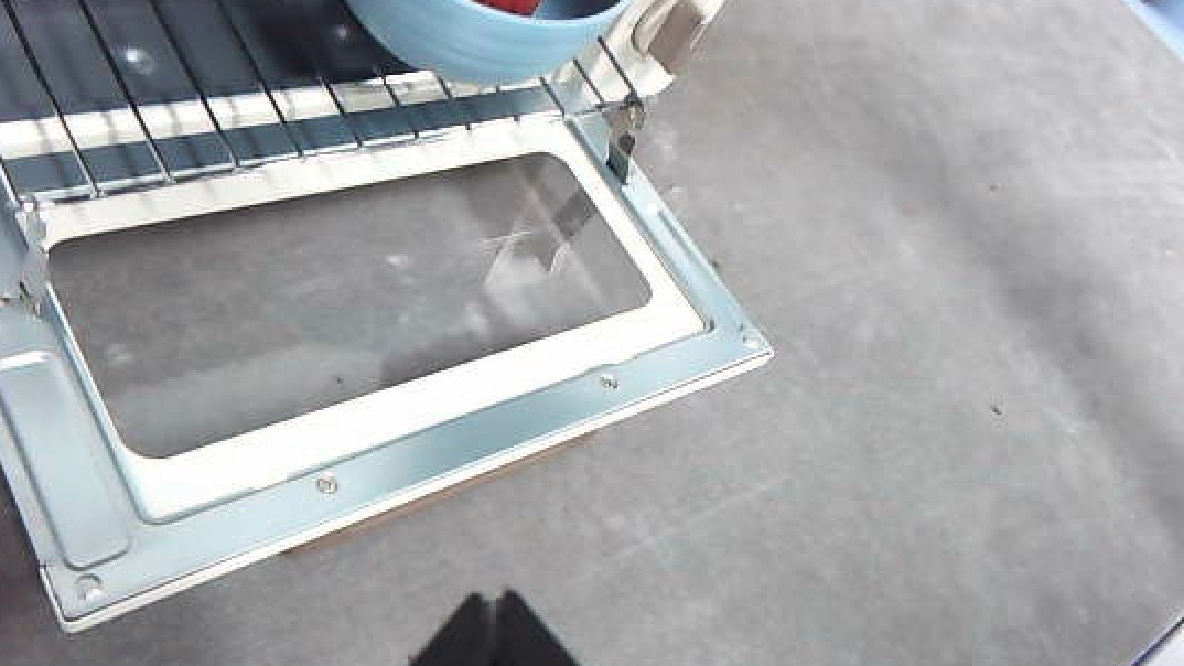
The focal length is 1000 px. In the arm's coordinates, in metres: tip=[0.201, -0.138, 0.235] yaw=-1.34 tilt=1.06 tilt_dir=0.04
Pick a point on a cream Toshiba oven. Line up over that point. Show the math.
Cream Toshiba oven: pixel (270, 278)
Where the gripper would land: below the picture
Offset right in the picture ≈ -0.033 m
Offset up in the picture ≈ 0.232 m
Picture right, in the arm's axes = (cos(yaw), sin(yaw)) = (cos(-1.34), sin(-1.34)) = (0.229, -0.973)
Picture up, in the arm's axes = (-sin(yaw), cos(yaw)) = (0.973, 0.229)
Move = offset right × picture right + offset up × picture up = -0.033 × (0.229, -0.973) + 0.232 × (0.973, 0.229) = (0.218, 0.085) m
New position = tip + move = (0.201, -0.138) + (0.218, 0.085) = (0.419, -0.053) m
Length of the move = √(0.218² + 0.085²) = 0.234 m
Lined up before the move (within 0.02 m)? 0.234 ≥ 0.02, so no
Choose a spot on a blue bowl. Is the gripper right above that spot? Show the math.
Blue bowl: pixel (437, 29)
Where the gripper would land: below the picture
Offset right in the picture ≈ 0.005 m
Offset up in the picture ≈ 0.255 m
Picture right, in the arm's axes = (cos(yaw), sin(yaw)) = (cos(-1.34), sin(-1.34)) = (0.229, -0.973)
Picture up, in the arm's axes = (-sin(yaw), cos(yaw)) = (0.973, 0.229)
Move = offset right × picture right + offset up × picture up = 0.005 × (0.229, -0.973) + 0.255 × (0.973, 0.229) = (0.249, 0.054) m
New position = tip + move = (0.201, -0.138) + (0.249, 0.054) = (0.450, -0.084) m
Length of the move = √(0.249² + 0.054²) = 0.255 m
Lined up (within 0.02 m)? 0.255 ≥ 0.02, so no
